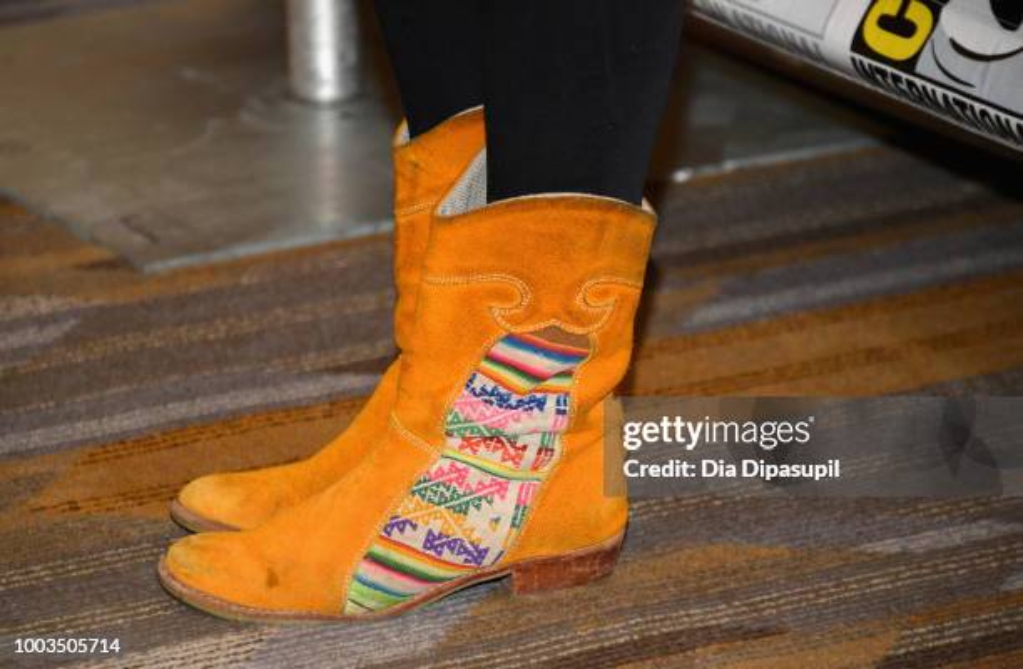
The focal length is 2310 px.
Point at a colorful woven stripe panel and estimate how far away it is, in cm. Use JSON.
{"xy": [475, 475], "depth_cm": 134.4}
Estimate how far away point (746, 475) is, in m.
1.54
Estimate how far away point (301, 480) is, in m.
1.44
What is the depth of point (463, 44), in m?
1.35
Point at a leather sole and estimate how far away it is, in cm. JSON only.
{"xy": [519, 576], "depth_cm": 140.0}
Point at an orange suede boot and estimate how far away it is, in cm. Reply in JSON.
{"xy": [467, 428], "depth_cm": 132.8}
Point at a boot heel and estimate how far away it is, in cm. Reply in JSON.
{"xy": [565, 569], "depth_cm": 140.6}
